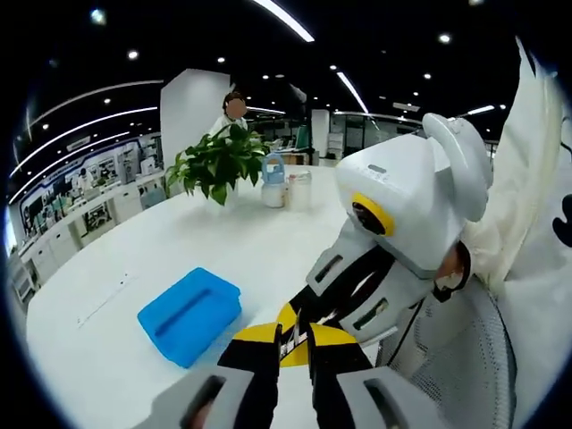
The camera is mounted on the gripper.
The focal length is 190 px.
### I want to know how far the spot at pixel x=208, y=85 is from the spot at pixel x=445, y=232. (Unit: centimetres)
367.8 cm

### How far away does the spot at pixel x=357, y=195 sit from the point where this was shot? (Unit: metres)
0.077 m

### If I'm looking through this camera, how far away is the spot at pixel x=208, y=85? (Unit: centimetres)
227.1 cm

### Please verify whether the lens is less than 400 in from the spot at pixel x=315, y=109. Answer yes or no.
yes

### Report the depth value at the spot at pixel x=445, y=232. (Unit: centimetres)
6.5 cm

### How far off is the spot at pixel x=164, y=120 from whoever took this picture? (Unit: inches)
80.4 in

